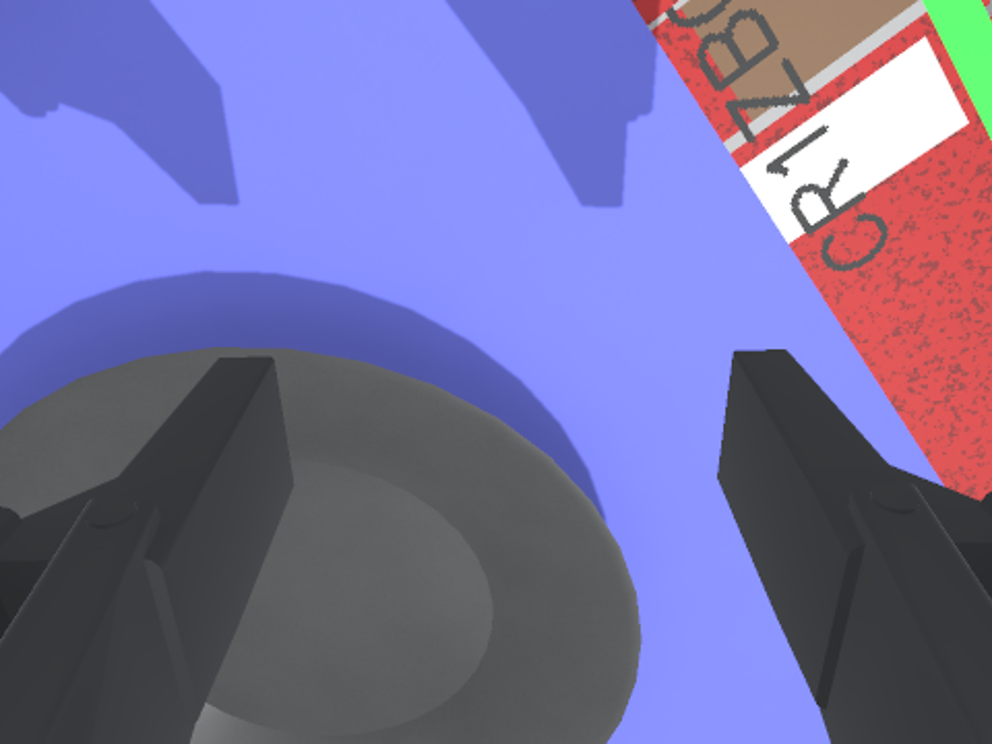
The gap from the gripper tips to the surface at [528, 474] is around two inches.
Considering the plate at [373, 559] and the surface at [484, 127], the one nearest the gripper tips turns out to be the surface at [484, 127].
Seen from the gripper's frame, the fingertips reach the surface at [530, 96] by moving zero inches to the right, two inches up and two inches forward.
